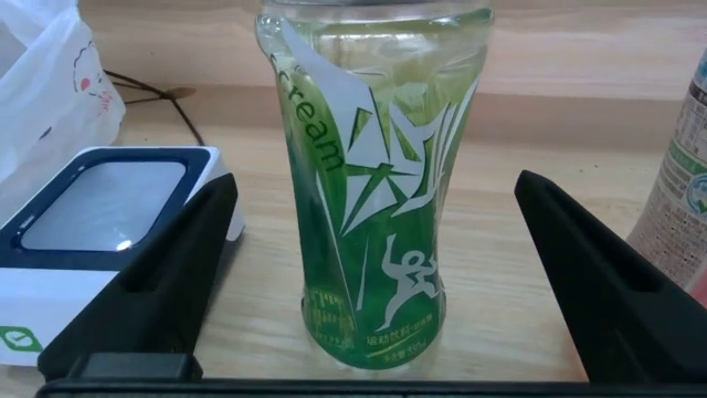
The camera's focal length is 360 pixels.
1. Need depth of pixel 408,251 from the camera.
12.5 cm
2. Pixel 149,37: how much farther than pixel 588,326?
44.5 cm
3. Estimate how far from the lens pixel 97,318 is.
6.8 cm
